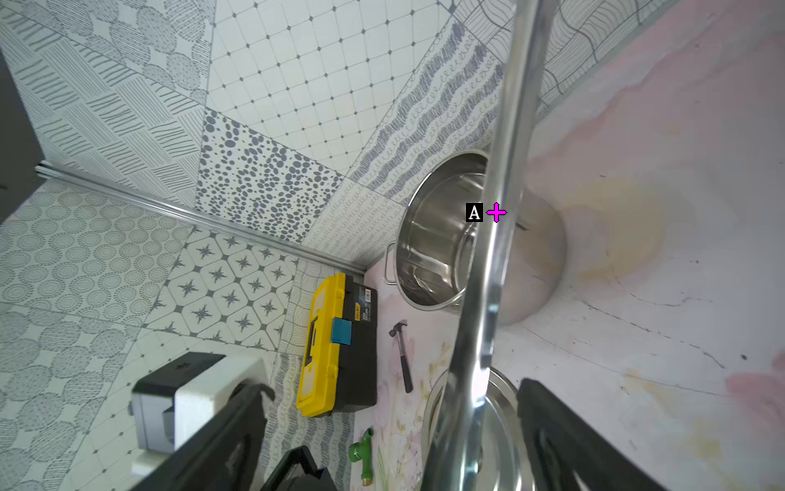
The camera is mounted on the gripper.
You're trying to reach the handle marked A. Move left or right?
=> right
